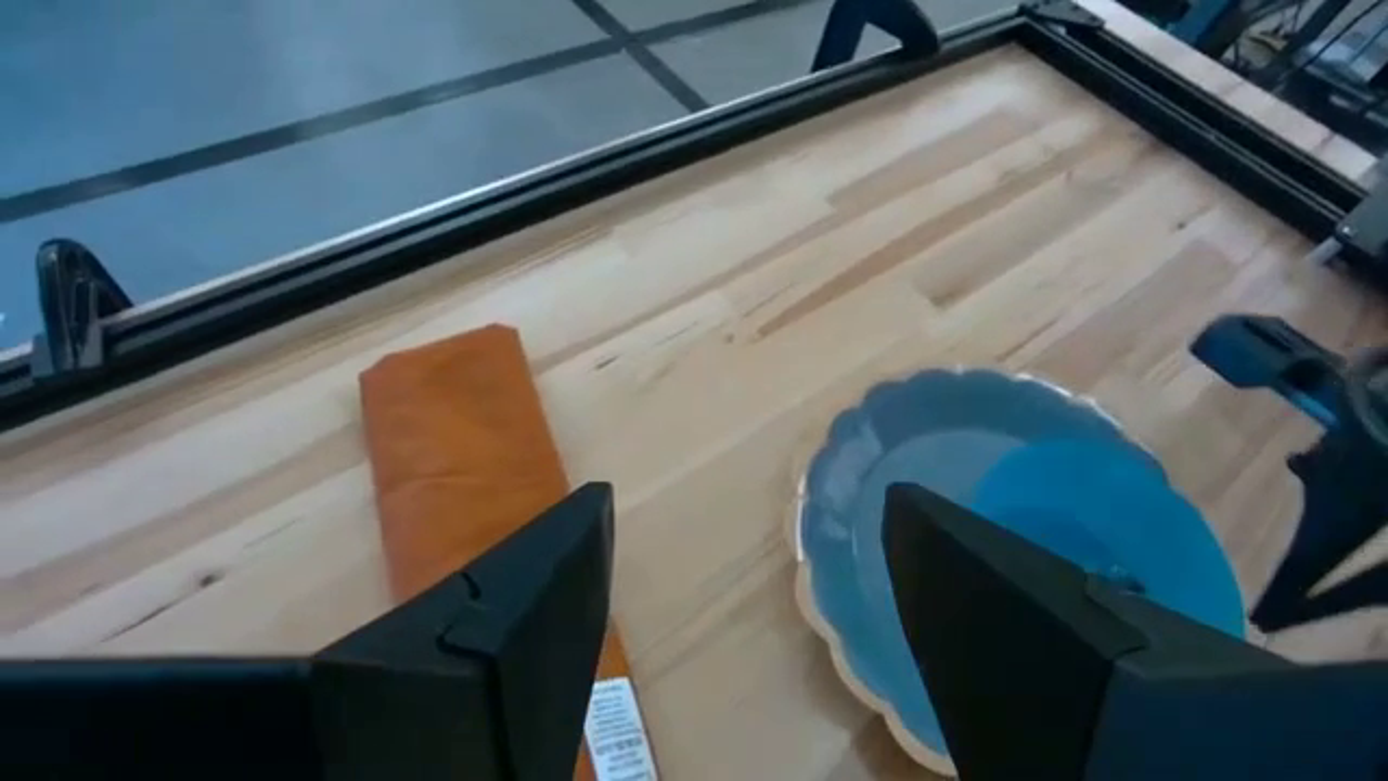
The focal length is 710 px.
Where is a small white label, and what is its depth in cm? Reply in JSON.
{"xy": [614, 730], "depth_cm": 25.4}
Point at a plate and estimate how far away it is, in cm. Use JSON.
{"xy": [942, 426], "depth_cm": 37.8}
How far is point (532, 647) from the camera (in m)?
0.067
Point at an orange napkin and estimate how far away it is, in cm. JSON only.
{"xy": [465, 456], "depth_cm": 30.7}
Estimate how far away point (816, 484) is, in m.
0.344
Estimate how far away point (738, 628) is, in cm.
30.7
